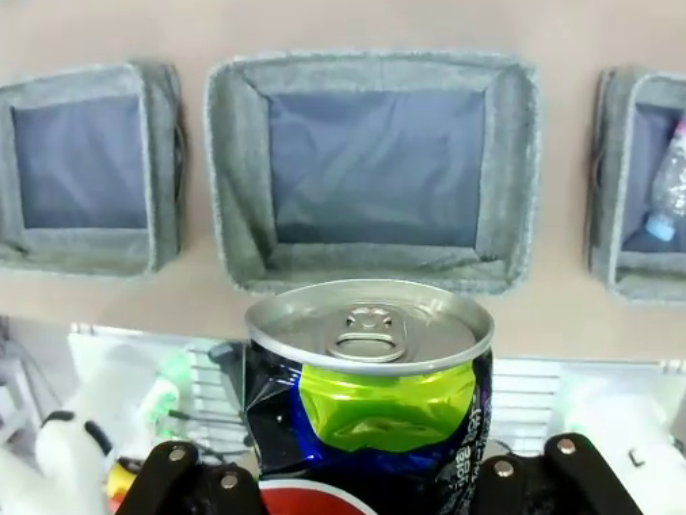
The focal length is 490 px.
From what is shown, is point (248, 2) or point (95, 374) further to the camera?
point (95, 374)

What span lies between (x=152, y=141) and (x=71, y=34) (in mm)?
211

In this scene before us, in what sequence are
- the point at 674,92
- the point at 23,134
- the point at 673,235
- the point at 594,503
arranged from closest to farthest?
1. the point at 594,503
2. the point at 674,92
3. the point at 673,235
4. the point at 23,134

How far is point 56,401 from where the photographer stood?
185.0cm

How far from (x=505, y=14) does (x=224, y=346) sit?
59.6 cm

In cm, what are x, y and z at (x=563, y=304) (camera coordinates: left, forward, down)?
(-24.4, 50.7, 5.0)

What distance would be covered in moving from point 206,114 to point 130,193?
18.6cm

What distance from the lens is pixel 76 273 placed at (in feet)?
1.617

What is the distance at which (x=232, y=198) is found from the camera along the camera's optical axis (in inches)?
18.17

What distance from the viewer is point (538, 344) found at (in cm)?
52.7

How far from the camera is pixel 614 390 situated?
662 millimetres

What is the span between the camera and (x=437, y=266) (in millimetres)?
493

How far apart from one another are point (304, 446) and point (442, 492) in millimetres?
34

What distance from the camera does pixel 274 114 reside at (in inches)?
18.76

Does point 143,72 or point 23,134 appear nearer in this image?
point 143,72

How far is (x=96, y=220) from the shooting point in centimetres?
54.5

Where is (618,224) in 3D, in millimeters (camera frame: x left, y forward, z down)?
(-247, 394, -32)

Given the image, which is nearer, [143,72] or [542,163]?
[143,72]

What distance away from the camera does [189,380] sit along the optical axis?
76.6 cm

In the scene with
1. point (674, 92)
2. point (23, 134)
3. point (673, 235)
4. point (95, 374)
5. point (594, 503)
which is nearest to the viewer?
point (594, 503)

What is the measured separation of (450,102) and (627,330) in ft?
1.084

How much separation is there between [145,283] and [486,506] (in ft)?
1.799

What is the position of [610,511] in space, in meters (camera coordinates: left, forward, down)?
(-0.057, 0.084, 0.053)
